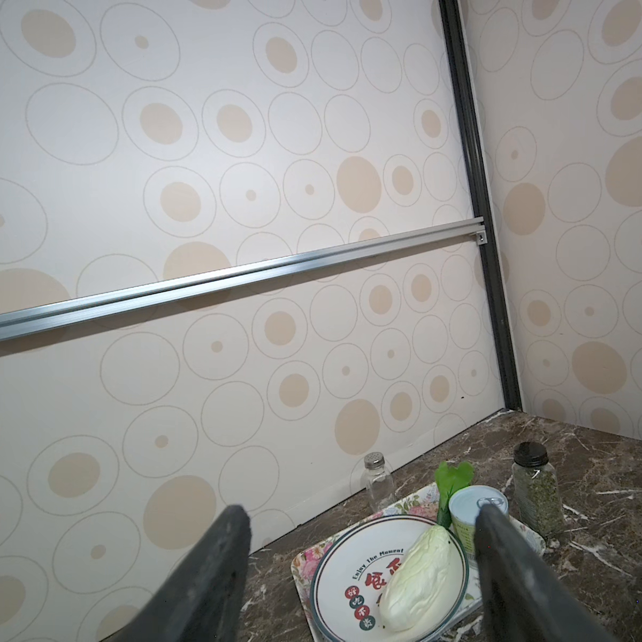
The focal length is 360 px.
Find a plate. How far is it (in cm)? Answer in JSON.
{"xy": [361, 560], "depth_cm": 49.5}
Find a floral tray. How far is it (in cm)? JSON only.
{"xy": [422, 502], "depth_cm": 59.5}
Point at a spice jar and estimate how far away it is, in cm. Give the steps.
Location: (540, 502)
Edge pixels: (516, 492), (557, 485)
Size in pixels = sqrt((557 - 516)^2 + (492 - 485)^2) = 42 px
True size ≈ 5.3 cm
Distance from the camera = focal length * true size / size in pixels = 360 * 5.3 / 42 = 45.4 cm
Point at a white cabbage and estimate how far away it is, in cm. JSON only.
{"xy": [414, 585], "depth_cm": 39.4}
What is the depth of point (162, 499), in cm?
55.8
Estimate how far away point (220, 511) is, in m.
0.598
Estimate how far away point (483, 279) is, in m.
0.905
